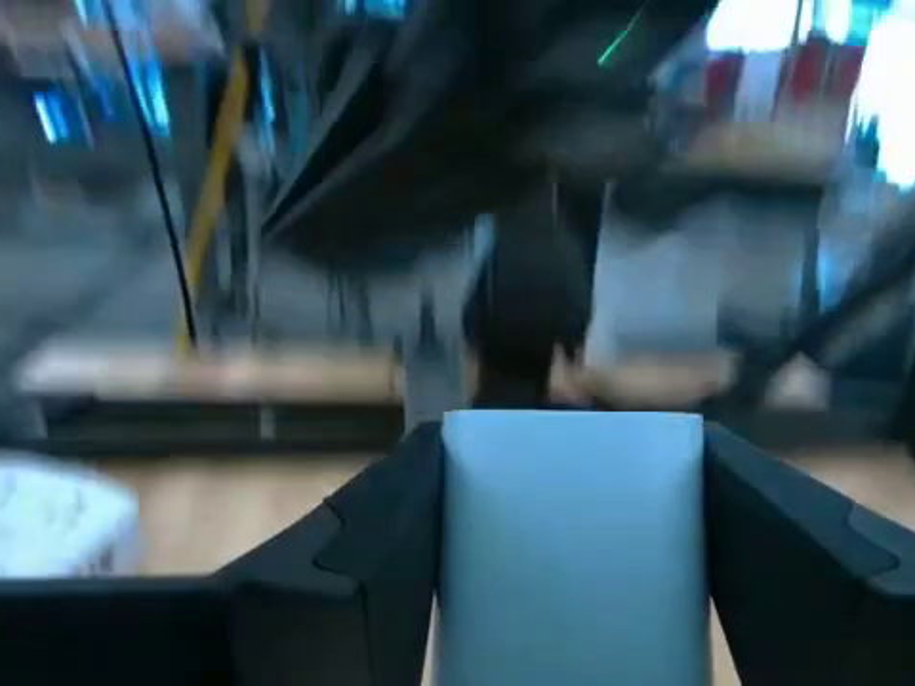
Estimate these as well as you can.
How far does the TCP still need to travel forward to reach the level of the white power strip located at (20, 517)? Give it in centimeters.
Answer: 17.5 cm
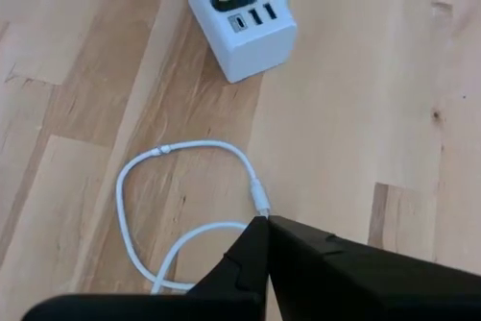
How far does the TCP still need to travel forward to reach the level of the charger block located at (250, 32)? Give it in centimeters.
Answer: 11.1 cm
